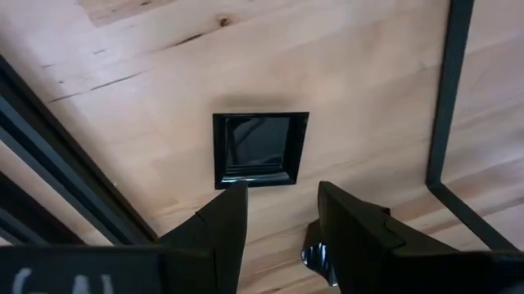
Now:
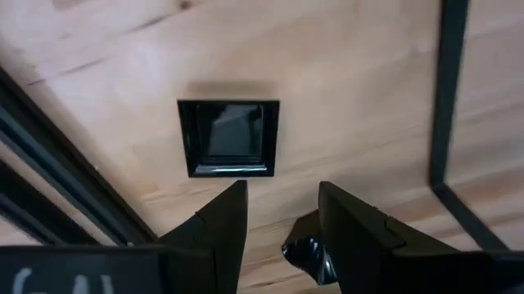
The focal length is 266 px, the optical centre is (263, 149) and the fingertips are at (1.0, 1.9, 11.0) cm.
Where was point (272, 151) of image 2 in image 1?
[296, 160]
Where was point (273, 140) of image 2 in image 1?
[298, 149]
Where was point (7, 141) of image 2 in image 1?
[26, 157]
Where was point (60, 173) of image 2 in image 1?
[81, 189]
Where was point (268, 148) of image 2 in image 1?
[290, 157]
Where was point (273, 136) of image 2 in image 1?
[298, 146]
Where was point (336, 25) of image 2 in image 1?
[357, 43]
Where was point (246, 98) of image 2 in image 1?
[275, 110]
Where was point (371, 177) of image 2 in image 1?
[378, 180]
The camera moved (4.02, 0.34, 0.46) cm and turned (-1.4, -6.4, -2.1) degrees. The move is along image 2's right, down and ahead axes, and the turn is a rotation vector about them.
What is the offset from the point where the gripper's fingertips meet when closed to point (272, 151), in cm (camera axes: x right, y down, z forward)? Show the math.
Match in image 1: (296, 160)
Lens distortion: small
With the camera's turn undone = (296, 160) rotated by (1.4, 6.4, 2.1) degrees = (326, 155)
Shift in x = 326 − 272 = 54 px
Pixels from centre = 326 − 263 = 63 px
Depth = (focal length × move right − pixels from centre × move ahead) / shift = (266 × 4.02 − 63 × 0.46) / 54 = (1069.32 − 28.98) / 54 = 1040.34 / 54 = 19.3 cm
Right of the camera = (x − centre x) × depth / focal length = (272 − 263) × 19.3 / 266 = 0.7 cm
Down from the camera = (y − centre y) × depth / focal length = (151 − 149) × 19.3 / 266 = 0.1 cm
Offset = (right, down, depth) − fingertips = (0.7, 0.1, 19.3) − (1.0, 1.9, 11.0) = (-0.3, -1.8, 8.3) cm
Between the fingers? no
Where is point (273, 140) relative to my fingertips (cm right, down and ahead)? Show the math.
Match in image 1: (298, 149)
Lens distortion: small
With the camera's turn undone = (298, 149) rotated by (1.4, 6.4, 2.1) degrees = (329, 144)
Shift in x = 329 − 273 = 56 px
Pixels from centre = 329 − 263 = 66 px
Depth = (focal length × move right − pixels from centre × move ahead) / shift = (266 × 4.02 − 66 × 0.46) / 56 = (1069.32 − 30.36) / 56 = 1038.96 / 56 = 18.6 cm
Right of the camera = (x − centre x) × depth / focal length = (273 − 263) × 18.6 / 266 = 0.7 cm
Down from the camera = (y − centre y) × depth / focal length = (140 − 149) × 18.6 / 266 = -0.6 cm
Offset = (right, down, depth) − fingertips = (0.7, -0.6, 18.6) − (1.0, 1.9, 11.0) = (-0.3, -2.5, 7.6) cm
Between the fingers? no
